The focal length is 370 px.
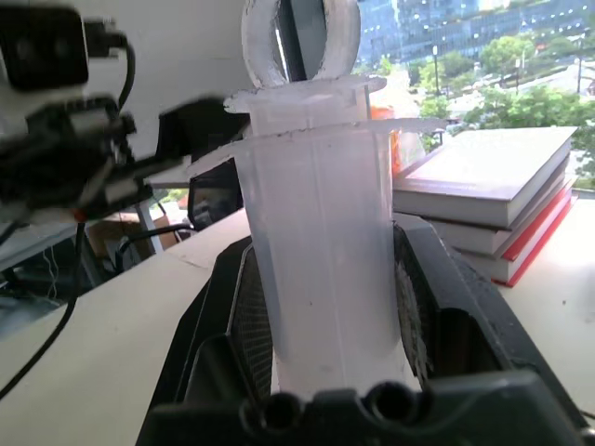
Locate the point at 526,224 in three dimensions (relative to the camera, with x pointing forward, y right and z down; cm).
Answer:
(37.8, 24.6, 0.2)

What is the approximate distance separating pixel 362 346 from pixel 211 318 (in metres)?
0.039

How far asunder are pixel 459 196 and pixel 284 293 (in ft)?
1.043

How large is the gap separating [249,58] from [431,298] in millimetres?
63

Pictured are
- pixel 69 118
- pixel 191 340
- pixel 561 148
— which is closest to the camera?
pixel 191 340

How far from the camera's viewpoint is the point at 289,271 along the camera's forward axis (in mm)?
83

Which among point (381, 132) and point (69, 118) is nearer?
point (381, 132)

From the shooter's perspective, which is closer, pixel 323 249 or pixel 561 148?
pixel 323 249

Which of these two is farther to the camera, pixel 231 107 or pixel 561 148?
pixel 561 148

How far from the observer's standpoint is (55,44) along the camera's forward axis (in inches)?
6.89

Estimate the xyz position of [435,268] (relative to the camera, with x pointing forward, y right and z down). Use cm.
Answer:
(6.9, 2.7, 0.9)

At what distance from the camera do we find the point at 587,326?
304 mm

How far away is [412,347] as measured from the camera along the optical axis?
7.8cm

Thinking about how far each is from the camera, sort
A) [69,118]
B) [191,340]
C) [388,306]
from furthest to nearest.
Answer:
[69,118] > [388,306] > [191,340]

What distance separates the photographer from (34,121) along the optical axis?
0.168 meters

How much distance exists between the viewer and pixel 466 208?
14.01 inches

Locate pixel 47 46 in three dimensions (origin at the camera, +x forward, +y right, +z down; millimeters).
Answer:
(173, -118, -85)

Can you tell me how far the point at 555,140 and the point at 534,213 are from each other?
9.0cm

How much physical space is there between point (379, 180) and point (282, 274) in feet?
0.100

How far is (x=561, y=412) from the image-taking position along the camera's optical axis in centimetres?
5.0

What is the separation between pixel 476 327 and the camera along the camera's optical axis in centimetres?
6.0

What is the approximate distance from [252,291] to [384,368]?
3.8 cm

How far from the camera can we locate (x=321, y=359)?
0.290ft
